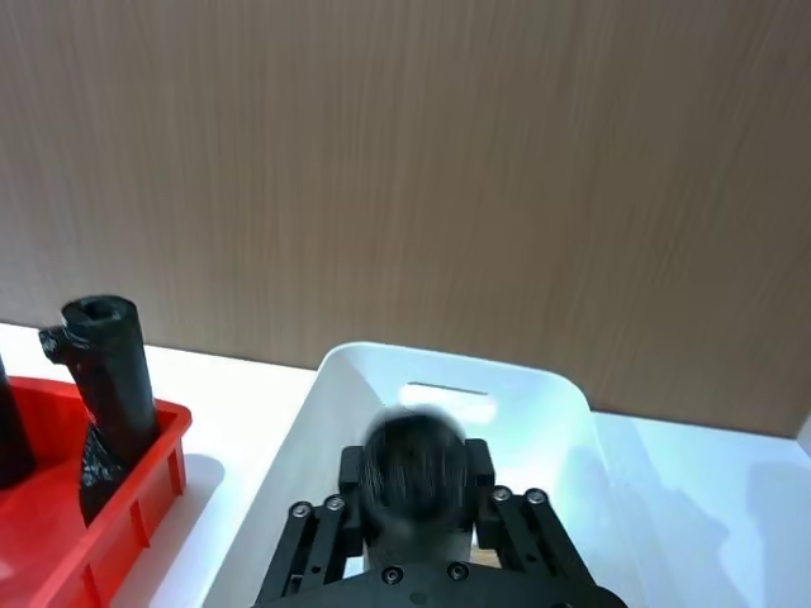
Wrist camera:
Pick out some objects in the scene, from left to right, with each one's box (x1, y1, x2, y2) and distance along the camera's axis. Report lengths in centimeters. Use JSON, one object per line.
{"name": "red plastic basket", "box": [0, 377, 191, 608], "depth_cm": 32.8}
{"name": "white plastic bin", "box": [228, 343, 644, 607], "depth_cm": 39.1}

